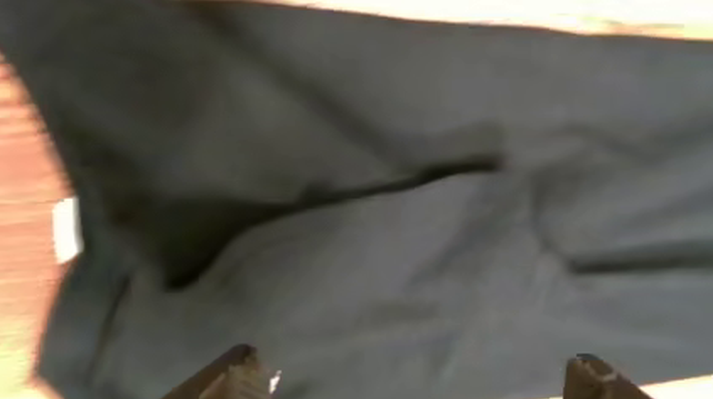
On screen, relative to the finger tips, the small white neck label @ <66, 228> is higher.
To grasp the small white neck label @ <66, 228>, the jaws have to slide left.
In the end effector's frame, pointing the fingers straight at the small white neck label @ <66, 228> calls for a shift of 151 millimeters left and 50 millimeters down.
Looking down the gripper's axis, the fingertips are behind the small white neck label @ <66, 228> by 131 millimeters.
